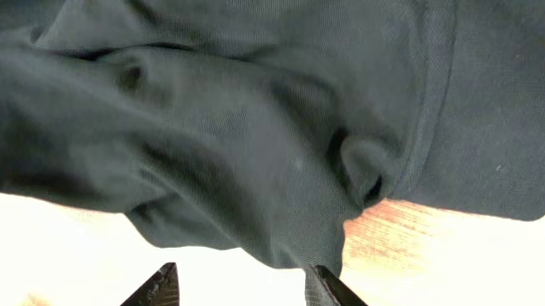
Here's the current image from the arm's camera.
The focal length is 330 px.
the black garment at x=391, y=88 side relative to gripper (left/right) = Right
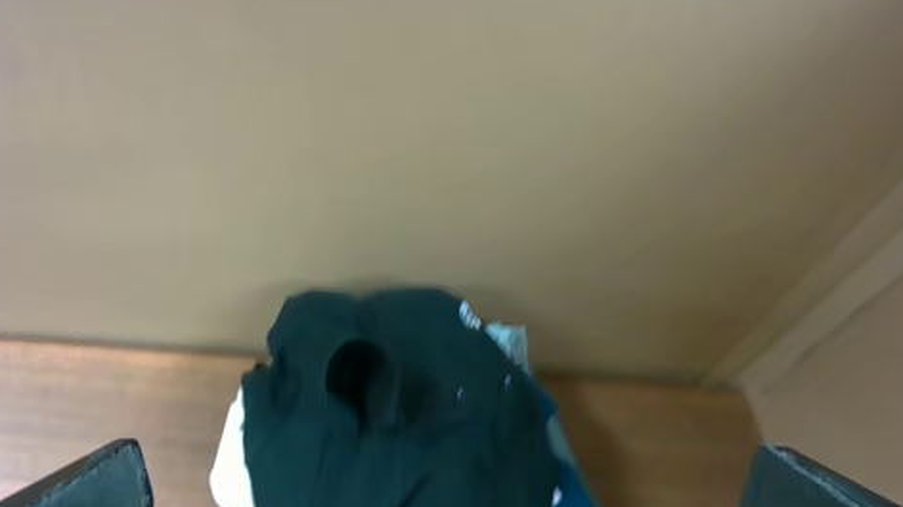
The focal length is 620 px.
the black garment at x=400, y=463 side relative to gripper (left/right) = Left
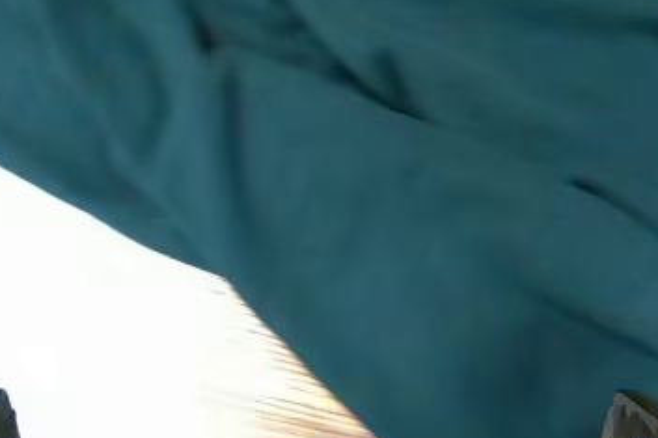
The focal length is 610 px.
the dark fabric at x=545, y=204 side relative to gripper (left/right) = Right
